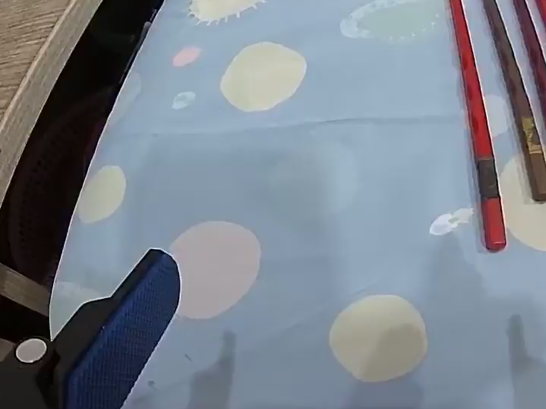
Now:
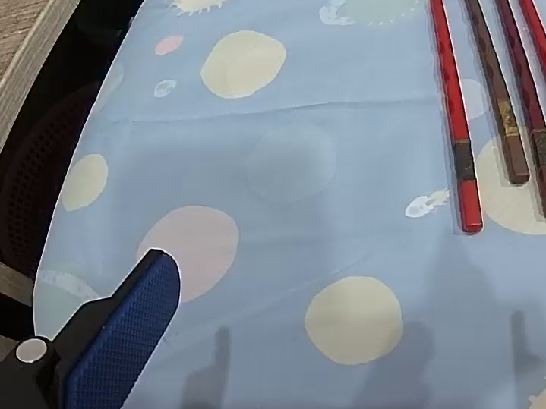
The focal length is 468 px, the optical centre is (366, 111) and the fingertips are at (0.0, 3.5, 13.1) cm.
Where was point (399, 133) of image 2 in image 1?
[422, 150]
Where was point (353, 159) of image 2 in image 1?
[375, 177]
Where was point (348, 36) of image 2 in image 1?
[369, 49]
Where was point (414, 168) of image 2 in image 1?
[437, 185]
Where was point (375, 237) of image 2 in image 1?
[398, 256]
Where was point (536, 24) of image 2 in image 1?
out of view
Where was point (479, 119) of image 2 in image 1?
[502, 136]
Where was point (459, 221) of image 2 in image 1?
[483, 240]
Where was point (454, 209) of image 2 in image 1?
[478, 227]
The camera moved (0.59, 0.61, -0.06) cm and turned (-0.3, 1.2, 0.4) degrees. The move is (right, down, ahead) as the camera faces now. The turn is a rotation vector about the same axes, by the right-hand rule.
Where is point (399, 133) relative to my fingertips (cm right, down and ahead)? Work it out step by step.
Match in image 1: (422, 150)
Lens distortion: small
Without the rotation = (422, 150) rotated by (0.3, -1.2, -0.4) degrees = (412, 147)
Shift in y = 147 − 133 = 14 px
Pixels from centre = 147 − 111 = 36 px
Depth = (focal length × move down − pixels from centre × move ahead) / shift = (468 × 0.61 − 36 × (-0.06)) / 14 = (285.48 − (-2.16)) / 14 = 287.64 / 14 = 20.5 cm
Right of the camera = (x − centre x) × depth / focal length = (399 − 366) × 20.5 / 468 = 1.4 cm
Down from the camera = (y − centre y) × depth / focal length = (133 − 111) × 20.5 / 468 = 1.0 cm
From the fingertips = (right, down, depth) − fingertips = (1.4, 1.0, 20.5) − (0.0, 3.5, 13.1) = (1.4, -2.5, 7.4) cm
Would the fingertips close on that exact spot? no
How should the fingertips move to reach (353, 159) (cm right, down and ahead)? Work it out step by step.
Match in image 1: (375, 177)
Lens distortion: small
Without the rotation = (375, 177) rotated by (0.3, -1.2, -0.4) degrees = (366, 174)
Shift in y = 174 − 159 = 15 px
Pixels from centre = 174 − 111 = 63 px
Depth = (focal length × move down − pixels from centre × move ahead) / shift = (468 × 0.61 − 63 × (-0.06)) / 15 = (285.48 − (-3.78)) / 15 = 289.26 / 15 = 19.3 cm
Right of the camera = (x − centre x) × depth / focal length = (353 − 366) × 19.3 / 468 = -0.5 cm
Down from the camera = (y − centre y) × depth / focal length = (159 − 111) × 19.3 / 468 = 2.0 cm
From the fingertips = (right, down, depth) − fingertips = (-0.5, 2.0, 19.3) − (0.0, 3.5, 13.1) = (-0.5, -1.5, 6.2) cm
Would the fingertips close on that exact spot? no
